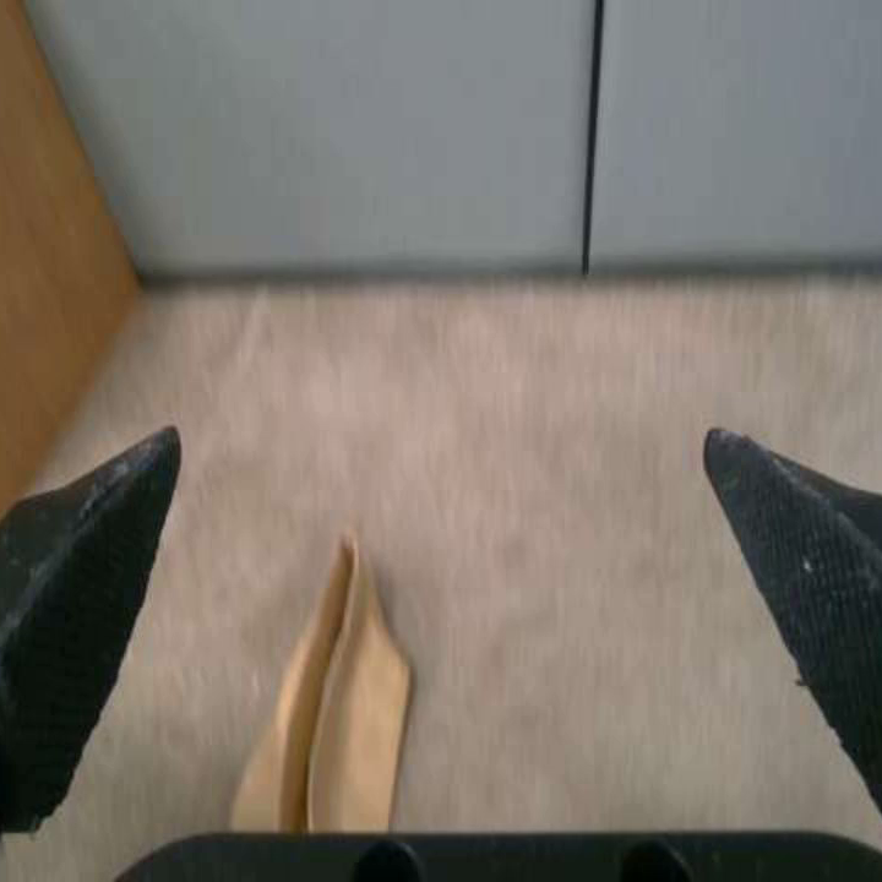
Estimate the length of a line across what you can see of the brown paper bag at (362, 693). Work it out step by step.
Actual size ≈ 8.8 cm
Edges: (282, 679), (409, 702)
Size in pixels = √((409 − 282)² + (702 − 679)²) = 129 px
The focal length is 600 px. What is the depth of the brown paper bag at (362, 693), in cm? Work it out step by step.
Depth = focal length × actual size / size in pixels = 600 × 8.8 / 129 = 40.9 cm
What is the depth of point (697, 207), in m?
0.538
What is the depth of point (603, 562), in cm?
43.9
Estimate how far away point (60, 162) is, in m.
0.641
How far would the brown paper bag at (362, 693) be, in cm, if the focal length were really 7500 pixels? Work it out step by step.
Depth = focal length × actual size / size in pixels = 7500 × 8.8 / 129 = 511.6 cm
